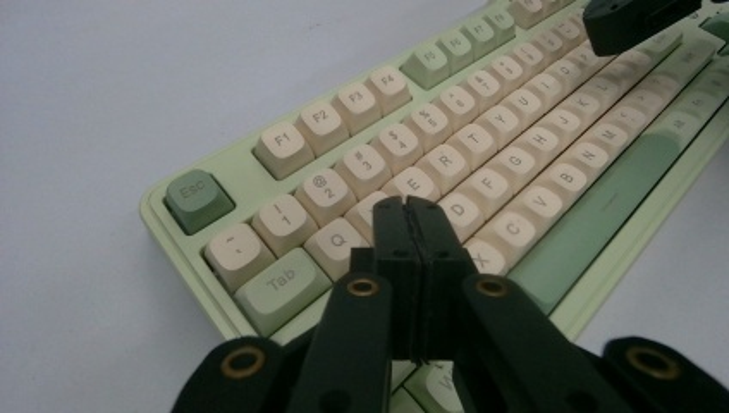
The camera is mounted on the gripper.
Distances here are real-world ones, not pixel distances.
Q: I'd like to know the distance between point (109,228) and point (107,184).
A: 1.0 in
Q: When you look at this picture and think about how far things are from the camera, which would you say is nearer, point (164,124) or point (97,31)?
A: Point (164,124)
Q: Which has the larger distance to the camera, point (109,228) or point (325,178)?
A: Point (109,228)
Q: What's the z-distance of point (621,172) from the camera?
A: 6.1 in
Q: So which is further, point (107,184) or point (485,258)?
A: Point (107,184)
